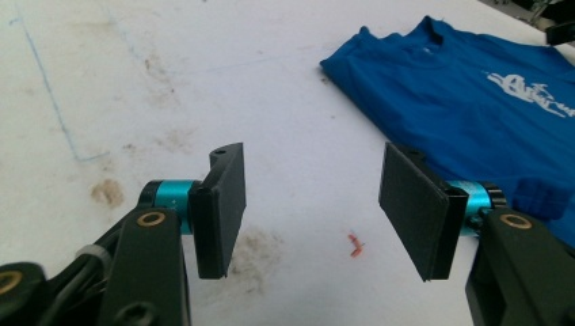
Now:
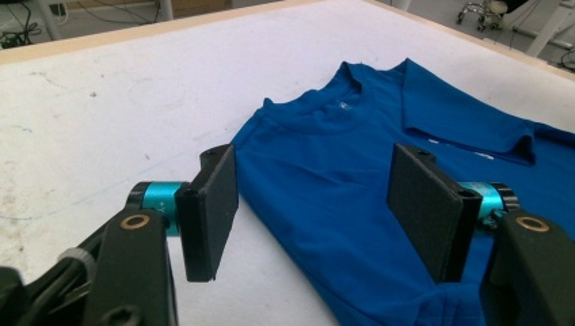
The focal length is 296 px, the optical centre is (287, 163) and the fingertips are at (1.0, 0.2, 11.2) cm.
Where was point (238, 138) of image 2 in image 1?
[339, 53]
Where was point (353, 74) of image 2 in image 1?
[434, 28]
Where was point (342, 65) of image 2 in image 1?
[424, 19]
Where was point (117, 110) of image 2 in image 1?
[226, 15]
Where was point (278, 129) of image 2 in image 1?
[373, 54]
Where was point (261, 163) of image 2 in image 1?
[367, 71]
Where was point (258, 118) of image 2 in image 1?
[356, 41]
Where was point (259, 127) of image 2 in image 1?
[357, 48]
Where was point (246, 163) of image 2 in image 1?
[356, 67]
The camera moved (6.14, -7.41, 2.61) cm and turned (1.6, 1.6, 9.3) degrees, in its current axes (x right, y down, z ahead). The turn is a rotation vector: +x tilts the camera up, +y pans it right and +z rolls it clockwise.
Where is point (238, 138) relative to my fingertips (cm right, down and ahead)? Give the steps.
Match in image 1: (339, 53)
Lens distortion: small
Without the rotation = (339, 53) rotated by (-1.6, -1.6, -9.3) degrees = (313, 56)
Shift in y = 56 - 138 = -82 px
Pixels from centre = 56 - 163 = -107 px
Depth = (focal length × move down - pixels from centre × move ahead) / shift = (296 × (-7.41) - (-107) × 2.61) / (-82) = (-2193.36 - (-279.27)) / (-82) = -1914.09 / (-82) = 23.3 cm
Right of the camera = (x - centre x) × depth / focal length = (238 - 287) × 23.3 / 296 = -3.9 cm
Down from the camera = (y - centre y) × depth / focal length = (138 - 163) × 23.3 / 296 = -2.0 cm
Offset = (right, down, depth) - fingertips = (-3.9, -2.0, 23.3) - (1.0, 0.2, 11.2) = (-4.9, -2.2, 12.1) cm
Between the fingers? no
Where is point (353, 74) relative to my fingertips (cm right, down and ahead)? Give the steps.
Match in image 1: (434, 28)
Lens distortion: small
Without the rotation = (434, 28) rotated by (-1.6, -1.6, -9.3) degrees = (400, 19)
Shift in y = 19 - 74 = -55 px
Pixels from centre = 19 - 163 = -144 px
Depth = (focal length × move down - pixels from centre × move ahead) / shift = (296 × (-7.41) - (-144) × 2.61) / (-55) = (-2193.36 - (-375.84)) / (-55) = -1817.52 / (-55) = 33.0 cm
Right of the camera = (x - centre x) × depth / focal length = (353 - 287) × 33.0 / 296 = 7.4 cm
Down from the camera = (y - centre y) × depth / focal length = (74 - 163) × 33.0 / 296 = -9.9 cm
Offset = (right, down, depth) - fingertips = (7.4, -9.9, 33.0) - (1.0, 0.2, 11.2) = (6.4, -10.1, 21.8) cm
Between the fingers? no
